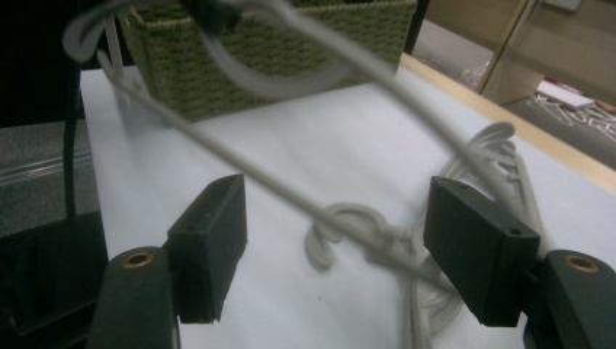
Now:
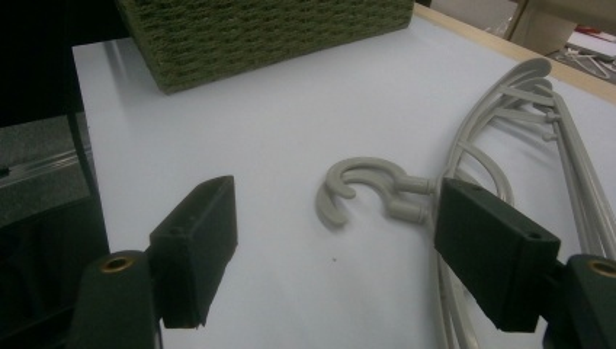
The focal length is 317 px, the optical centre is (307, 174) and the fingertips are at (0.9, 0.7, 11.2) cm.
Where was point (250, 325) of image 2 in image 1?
out of view
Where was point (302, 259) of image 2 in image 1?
[292, 297]
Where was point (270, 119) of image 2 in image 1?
[266, 159]
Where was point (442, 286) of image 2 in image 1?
[413, 328]
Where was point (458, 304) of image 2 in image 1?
[426, 346]
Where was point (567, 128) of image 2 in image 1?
[525, 188]
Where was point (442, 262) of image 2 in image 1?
[415, 300]
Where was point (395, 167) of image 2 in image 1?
[378, 215]
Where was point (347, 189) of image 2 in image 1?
[335, 232]
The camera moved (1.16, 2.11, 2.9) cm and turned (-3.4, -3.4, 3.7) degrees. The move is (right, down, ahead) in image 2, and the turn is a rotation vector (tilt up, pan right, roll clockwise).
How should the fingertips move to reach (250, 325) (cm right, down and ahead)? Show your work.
Match in image 1: out of view, so can't triangulate
Depth ≈ 18.9 cm
Right of the camera = (x - centre x) * depth / focal length = (250 - 307) * 18.9 / 317 = -3.4 cm
Down from the camera = (y - centre y) * depth / focal length = (325 - 174) * 18.9 / 317 = 9.0 cm
Offset = (right, down, depth) - fingertips = (-3.4, 9.0, 18.9) - (0.9, 0.7, 11.2) = (-4.3, 8.3, 7.7) cm
Would the fingertips close on that exact spot? no
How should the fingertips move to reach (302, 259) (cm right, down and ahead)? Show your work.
Match in image 1: (292, 297)
Lens distortion: small
Corrected for the turn = (292, 297) rotated by (3.4, 3.4, -3.7) degrees = (318, 276)
Parallax in y = 276 - 259 = 17 px
Pixels from centre = 276 - 174 = 102 px
Depth = (focal length * move down - pixels from centre * move ahead) / parallax = (317 * 2.11 - 102 * 2.9) / 17 = (668.87 - 295.8) / 17 = 373.07 / 17 = 21.9 cm
Right of the camera = (x - centre x) * depth / focal length = (302 - 307) * 21.9 / 317 = -0.3 cm
Down from the camera = (y - centre y) * depth / focal length = (259 - 174) * 21.9 / 317 = 5.9 cm
Offset = (right, down, depth) - fingertips = (-0.3, 5.9, 21.9) - (0.9, 0.7, 11.2) = (-1.2, 5.2, 10.7) cm
Would the fingertips close on that exact spot? no
